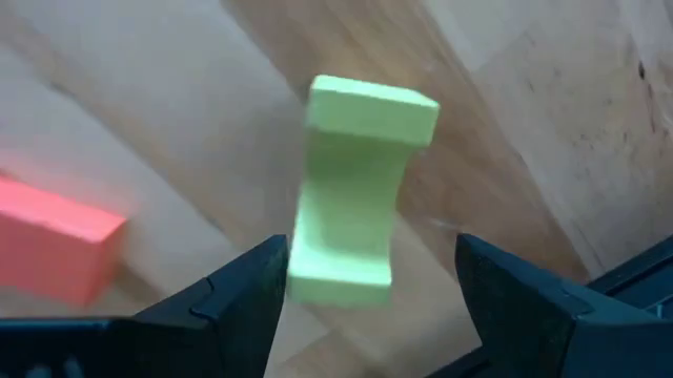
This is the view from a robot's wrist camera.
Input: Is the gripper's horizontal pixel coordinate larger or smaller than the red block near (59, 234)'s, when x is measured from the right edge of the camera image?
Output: smaller
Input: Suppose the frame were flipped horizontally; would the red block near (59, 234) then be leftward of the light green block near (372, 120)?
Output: no
